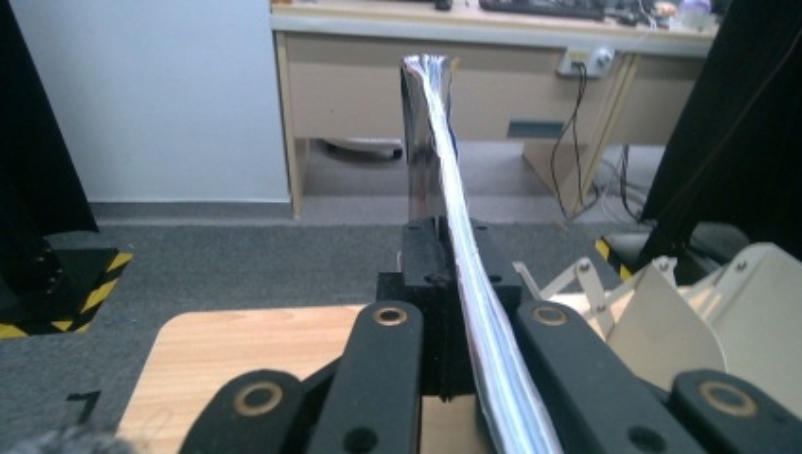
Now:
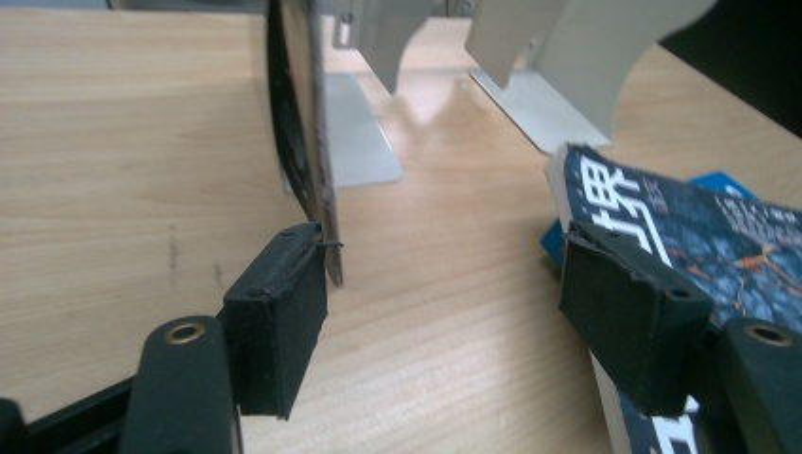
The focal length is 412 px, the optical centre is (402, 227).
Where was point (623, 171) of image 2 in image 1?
out of view
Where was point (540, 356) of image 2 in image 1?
out of view
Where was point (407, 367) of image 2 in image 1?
out of view
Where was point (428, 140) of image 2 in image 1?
out of view
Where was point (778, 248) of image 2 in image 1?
out of view
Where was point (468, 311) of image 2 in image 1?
out of view
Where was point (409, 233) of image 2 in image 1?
out of view
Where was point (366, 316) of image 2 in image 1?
out of view
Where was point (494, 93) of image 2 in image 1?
hidden
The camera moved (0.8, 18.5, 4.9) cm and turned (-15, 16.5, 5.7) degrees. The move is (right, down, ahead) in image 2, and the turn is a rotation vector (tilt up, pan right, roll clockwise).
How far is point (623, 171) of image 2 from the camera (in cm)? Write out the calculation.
Same point in image 1: out of view, so can't triangulate
Depth ≈ 26.0 cm
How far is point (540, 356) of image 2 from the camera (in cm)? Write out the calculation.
Same point in image 1: out of view, so can't triangulate
Depth ≈ 22.2 cm
